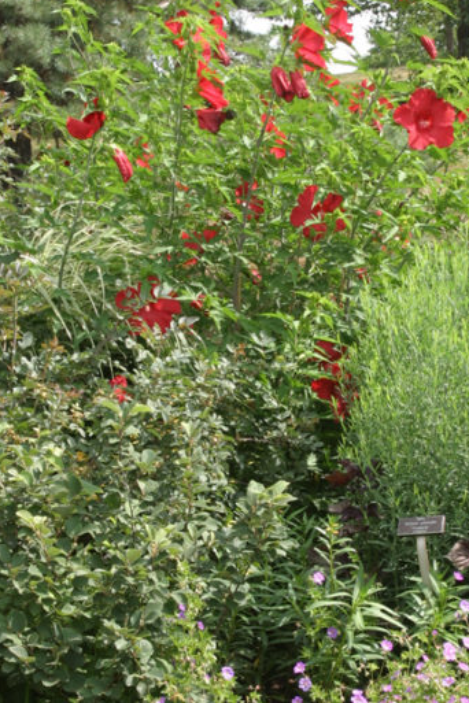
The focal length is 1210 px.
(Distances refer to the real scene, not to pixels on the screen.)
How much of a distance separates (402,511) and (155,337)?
0.82m

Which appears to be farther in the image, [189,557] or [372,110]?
[372,110]

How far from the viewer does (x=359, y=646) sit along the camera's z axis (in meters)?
2.98

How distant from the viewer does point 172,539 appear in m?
2.96

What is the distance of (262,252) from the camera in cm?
408

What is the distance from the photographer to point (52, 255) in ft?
14.0

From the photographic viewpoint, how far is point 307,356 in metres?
3.81

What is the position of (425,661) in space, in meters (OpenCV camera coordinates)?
(0.44, 0.71, 2.74)

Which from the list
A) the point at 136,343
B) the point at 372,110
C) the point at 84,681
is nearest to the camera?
the point at 84,681

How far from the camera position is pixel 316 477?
3.85 meters

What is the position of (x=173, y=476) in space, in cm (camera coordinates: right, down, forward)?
(-15, 32, 311)

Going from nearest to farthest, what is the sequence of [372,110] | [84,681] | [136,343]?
[84,681] → [136,343] → [372,110]

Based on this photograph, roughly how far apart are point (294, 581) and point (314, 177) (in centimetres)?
142

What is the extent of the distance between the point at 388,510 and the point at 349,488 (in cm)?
19

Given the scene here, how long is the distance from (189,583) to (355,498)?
0.64 meters

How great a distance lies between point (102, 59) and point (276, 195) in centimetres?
109

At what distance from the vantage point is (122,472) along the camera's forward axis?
3.05 metres

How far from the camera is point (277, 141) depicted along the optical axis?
4020mm

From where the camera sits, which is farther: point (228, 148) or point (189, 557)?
point (228, 148)

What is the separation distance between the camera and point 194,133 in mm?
4091

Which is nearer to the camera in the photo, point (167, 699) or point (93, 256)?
point (167, 699)

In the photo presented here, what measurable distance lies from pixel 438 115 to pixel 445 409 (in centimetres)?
103

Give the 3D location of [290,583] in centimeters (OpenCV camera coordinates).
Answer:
(15, 61, 320)
